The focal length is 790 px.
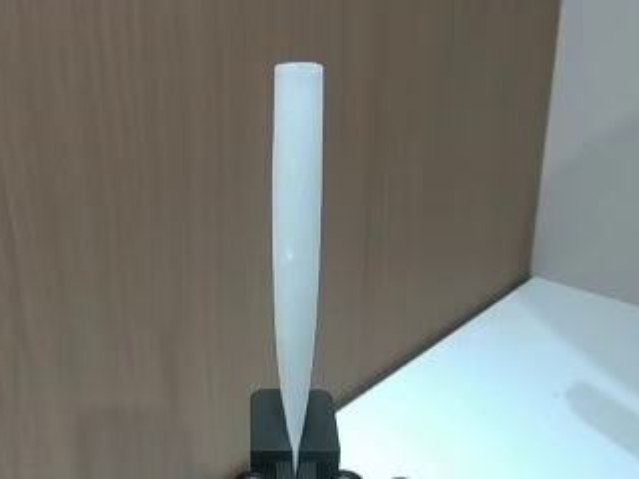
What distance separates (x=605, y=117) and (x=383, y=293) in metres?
0.279

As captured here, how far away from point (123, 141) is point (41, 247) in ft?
0.210

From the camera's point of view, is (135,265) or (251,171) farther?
(251,171)

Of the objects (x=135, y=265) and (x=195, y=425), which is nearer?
(x=135, y=265)

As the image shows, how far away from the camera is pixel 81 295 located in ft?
1.232

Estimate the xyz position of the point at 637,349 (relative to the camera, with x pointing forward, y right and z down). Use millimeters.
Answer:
(679, 265, 92)

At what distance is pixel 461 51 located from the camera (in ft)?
1.968

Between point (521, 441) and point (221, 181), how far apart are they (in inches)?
11.10

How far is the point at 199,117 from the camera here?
408 millimetres

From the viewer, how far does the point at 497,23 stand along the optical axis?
0.633m

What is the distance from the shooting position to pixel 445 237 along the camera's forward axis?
653 millimetres

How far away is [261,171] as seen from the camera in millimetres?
458

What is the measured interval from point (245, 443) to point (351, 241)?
0.506 ft

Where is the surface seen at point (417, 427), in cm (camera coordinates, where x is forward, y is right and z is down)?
(56.2, 6.8, 13.3)

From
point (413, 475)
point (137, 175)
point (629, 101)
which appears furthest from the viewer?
point (629, 101)

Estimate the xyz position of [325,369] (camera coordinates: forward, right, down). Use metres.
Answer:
(0.565, 0.004, 0.093)

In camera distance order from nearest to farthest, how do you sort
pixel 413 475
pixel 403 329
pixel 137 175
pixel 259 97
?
pixel 137 175 < pixel 259 97 < pixel 413 475 < pixel 403 329

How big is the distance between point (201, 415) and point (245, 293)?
0.256 ft

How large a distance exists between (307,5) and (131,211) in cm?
16.2

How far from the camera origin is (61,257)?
361 millimetres

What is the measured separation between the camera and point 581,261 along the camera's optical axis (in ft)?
2.528

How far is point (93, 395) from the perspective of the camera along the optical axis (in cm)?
39.7
